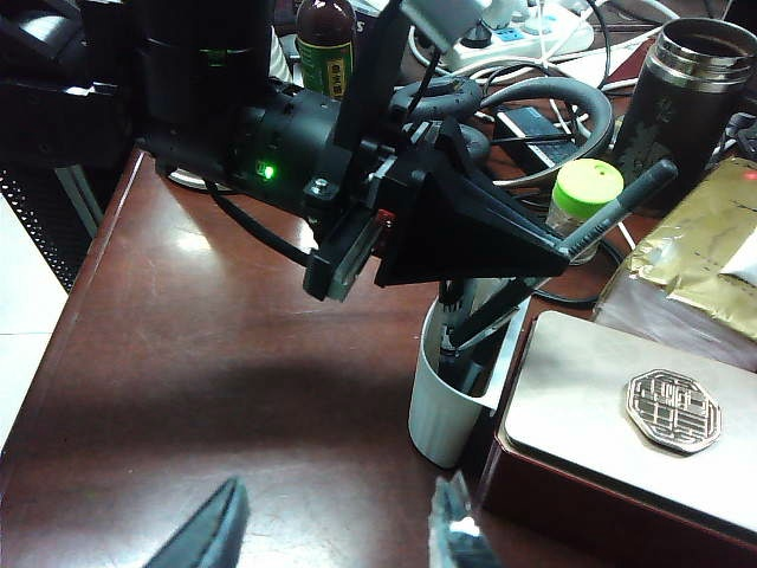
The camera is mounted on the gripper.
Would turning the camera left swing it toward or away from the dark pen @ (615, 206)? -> away from
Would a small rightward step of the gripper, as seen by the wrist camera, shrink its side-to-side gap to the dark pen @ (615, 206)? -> yes
